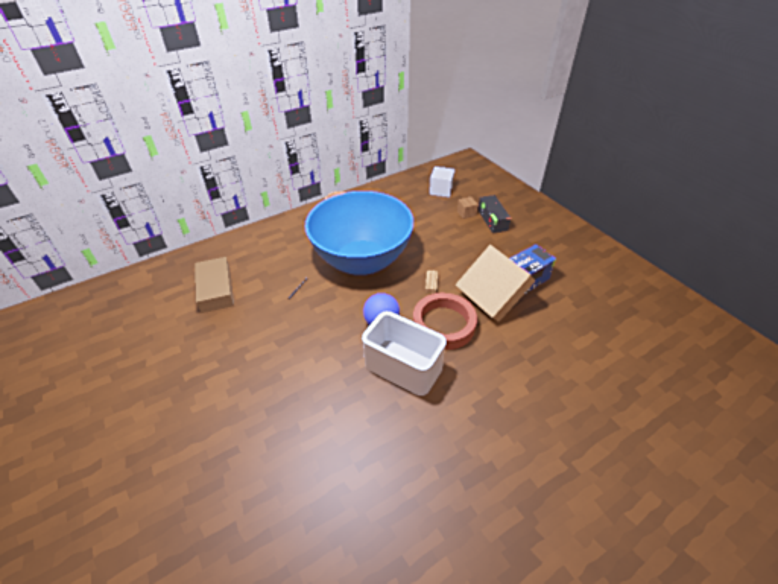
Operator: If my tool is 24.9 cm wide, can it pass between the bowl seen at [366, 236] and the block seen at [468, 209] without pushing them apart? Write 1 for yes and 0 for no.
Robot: 0
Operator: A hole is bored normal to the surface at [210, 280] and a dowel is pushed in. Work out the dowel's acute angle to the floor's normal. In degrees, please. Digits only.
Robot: 0
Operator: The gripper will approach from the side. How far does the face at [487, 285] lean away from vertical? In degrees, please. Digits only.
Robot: 52
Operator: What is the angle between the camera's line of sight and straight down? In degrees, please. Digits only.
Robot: 44
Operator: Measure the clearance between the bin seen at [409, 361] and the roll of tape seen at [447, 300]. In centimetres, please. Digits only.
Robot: 1.9
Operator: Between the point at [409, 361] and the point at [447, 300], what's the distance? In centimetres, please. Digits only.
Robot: 17.3
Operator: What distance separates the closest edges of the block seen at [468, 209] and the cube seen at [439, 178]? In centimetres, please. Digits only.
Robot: 5.3
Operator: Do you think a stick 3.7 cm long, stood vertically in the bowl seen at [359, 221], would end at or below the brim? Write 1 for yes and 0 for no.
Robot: 1
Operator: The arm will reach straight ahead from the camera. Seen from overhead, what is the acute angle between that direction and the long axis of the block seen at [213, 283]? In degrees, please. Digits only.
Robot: 17
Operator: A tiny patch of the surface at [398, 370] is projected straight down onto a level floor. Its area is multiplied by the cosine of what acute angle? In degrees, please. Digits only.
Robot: 90
